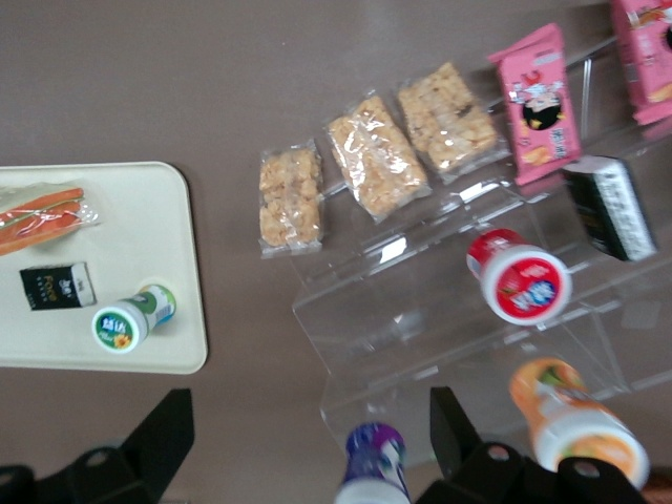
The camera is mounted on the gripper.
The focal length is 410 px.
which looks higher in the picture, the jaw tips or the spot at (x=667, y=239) the spot at (x=667, y=239)
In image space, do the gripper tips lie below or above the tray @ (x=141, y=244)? below
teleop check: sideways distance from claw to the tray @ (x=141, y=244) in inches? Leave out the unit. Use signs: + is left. 9.3
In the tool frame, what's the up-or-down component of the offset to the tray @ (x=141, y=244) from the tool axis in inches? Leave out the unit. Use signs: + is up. 0.8
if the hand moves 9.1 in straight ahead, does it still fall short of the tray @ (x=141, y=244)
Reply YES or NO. YES
